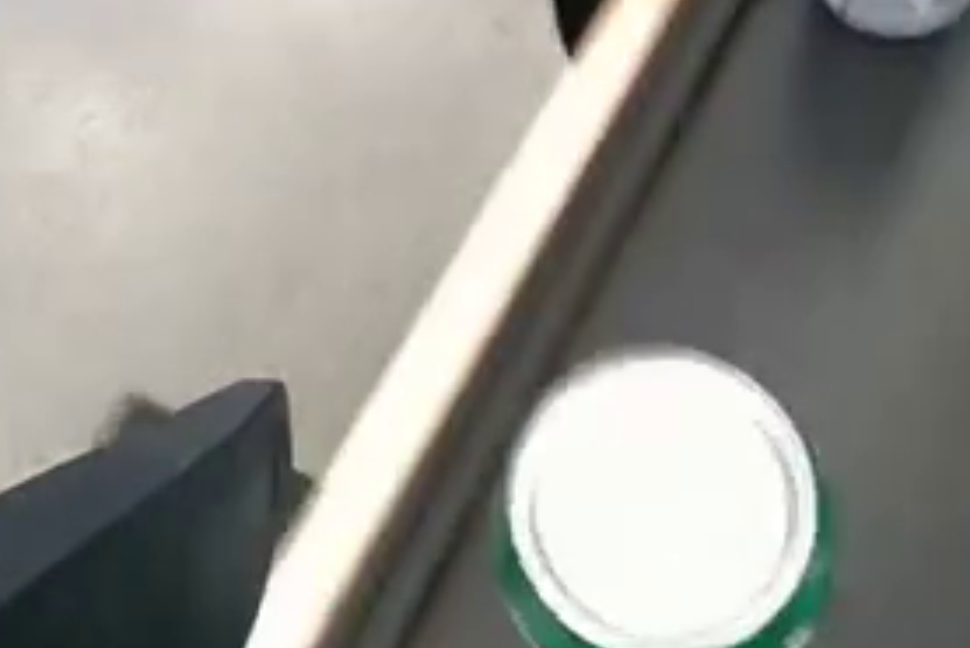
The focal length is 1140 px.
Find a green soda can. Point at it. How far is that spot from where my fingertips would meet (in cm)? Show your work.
Where the fingertips would meet: pixel (683, 448), depth ≈ 11.0 cm
Green soda can: pixel (663, 534), depth ≈ 19.8 cm
Ahead = object depth - fingertip depth = 19.8 - 11.0 = 8.8 cm
Right of the fingertips ≈ 0.5 cm
Down from the fingertips ≈ 3.1 cm
Straight-line distance = sqrt(ahead^2 + right^2 + down^2) = sqrt(8.8^2 + 0.5^2 + 3.1^2) = 9.3 cm
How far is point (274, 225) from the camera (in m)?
1.268
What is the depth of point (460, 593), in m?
0.314
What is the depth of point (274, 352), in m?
1.201
